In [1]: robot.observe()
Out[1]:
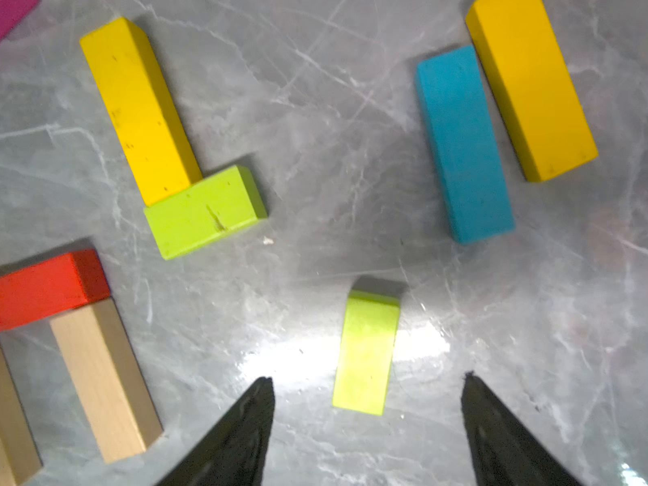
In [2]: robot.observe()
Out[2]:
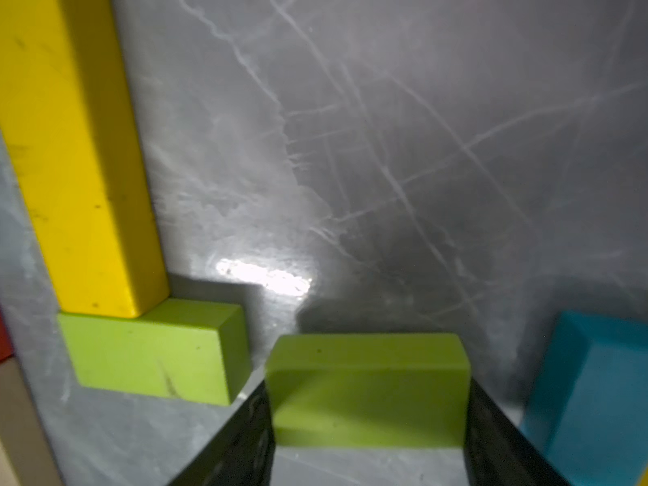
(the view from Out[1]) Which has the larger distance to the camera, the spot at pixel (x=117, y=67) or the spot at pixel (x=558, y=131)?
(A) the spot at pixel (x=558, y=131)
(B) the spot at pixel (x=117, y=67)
B
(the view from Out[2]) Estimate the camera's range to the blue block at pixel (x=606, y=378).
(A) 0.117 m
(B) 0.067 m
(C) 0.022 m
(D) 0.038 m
B
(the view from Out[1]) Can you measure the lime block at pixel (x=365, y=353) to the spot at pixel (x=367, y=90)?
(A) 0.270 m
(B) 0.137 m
B
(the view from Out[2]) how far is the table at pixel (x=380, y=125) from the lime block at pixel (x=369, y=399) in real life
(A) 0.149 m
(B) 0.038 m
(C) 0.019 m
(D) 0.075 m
D
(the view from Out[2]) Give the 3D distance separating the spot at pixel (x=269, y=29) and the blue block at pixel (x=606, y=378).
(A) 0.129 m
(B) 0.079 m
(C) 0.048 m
A
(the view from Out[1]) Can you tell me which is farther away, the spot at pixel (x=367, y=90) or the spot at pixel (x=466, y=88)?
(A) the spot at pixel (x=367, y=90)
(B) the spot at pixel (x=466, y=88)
A
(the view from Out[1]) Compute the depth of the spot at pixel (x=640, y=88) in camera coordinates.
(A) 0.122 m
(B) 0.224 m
A
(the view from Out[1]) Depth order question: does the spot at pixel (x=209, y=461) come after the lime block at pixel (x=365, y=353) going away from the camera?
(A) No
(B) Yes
A
